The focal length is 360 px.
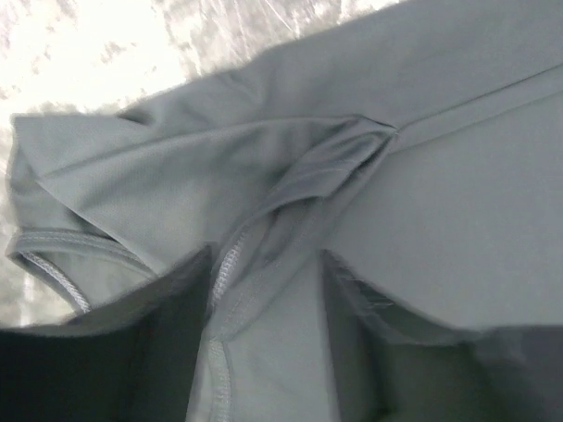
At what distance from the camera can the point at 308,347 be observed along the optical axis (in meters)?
0.233

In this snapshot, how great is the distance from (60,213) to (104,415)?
174 mm

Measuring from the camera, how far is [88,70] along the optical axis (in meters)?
0.195

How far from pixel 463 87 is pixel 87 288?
25.4 centimetres

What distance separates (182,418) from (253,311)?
0.123 metres

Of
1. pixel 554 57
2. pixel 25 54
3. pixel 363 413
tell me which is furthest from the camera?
pixel 554 57

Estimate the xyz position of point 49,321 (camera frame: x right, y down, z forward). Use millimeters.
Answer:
(-138, 66, 213)

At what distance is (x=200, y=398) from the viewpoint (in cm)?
23.1

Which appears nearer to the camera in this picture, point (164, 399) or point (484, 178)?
point (164, 399)

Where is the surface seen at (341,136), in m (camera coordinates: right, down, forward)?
(0.035, -0.043, 0.210)

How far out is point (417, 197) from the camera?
225mm

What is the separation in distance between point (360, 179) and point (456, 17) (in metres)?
0.110

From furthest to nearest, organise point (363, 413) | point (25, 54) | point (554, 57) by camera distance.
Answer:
point (554, 57), point (25, 54), point (363, 413)

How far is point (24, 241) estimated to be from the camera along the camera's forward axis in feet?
0.672

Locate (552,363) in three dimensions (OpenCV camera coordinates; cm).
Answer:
(2.4, 1.3, 3.1)

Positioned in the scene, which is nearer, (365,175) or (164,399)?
(164,399)

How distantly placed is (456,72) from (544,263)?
0.141m

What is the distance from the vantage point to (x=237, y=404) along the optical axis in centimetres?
23.4

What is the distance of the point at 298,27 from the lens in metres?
0.203

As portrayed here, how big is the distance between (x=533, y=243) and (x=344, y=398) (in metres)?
0.216

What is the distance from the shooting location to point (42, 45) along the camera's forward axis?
19.1cm

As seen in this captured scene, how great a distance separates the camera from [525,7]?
0.213 m

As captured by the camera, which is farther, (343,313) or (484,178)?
(484,178)
